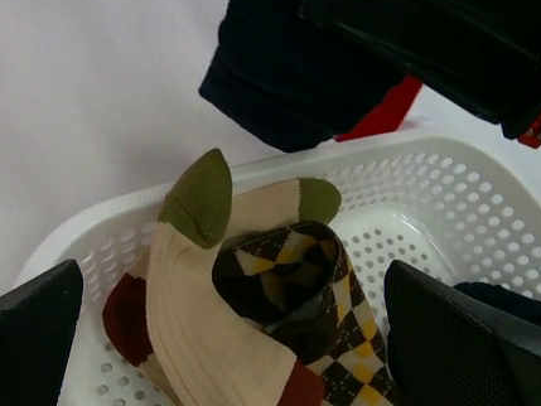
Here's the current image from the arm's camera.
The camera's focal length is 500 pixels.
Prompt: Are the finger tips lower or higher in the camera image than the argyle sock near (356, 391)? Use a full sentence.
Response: In the camera image, the finger tips appear higher than the argyle sock near (356, 391).

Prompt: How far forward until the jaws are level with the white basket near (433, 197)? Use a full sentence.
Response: Moving straight along its axis, the tool tip reaches the level of the white basket near (433, 197) after 175 millimeters.

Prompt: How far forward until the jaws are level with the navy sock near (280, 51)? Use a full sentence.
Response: Moving straight along its axis, the tool tip reaches the level of the navy sock near (280, 51) after 93 millimeters.

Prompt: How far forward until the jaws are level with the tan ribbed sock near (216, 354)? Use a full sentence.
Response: Moving straight along its axis, the tool tip reaches the level of the tan ribbed sock near (216, 354) after 25 millimeters.

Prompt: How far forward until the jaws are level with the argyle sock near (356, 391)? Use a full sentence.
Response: Moving straight along its axis, the tool tip reaches the level of the argyle sock near (356, 391) after 26 millimeters.

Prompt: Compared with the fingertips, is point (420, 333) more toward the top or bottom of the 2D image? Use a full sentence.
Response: Point (420, 333) is nearer the bottom of the 2D image than the fingertips.

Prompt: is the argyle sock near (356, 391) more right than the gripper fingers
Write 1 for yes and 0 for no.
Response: 1

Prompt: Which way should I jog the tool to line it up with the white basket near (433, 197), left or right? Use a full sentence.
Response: With the gripper as reference, the white basket near (433, 197) sits to the right.

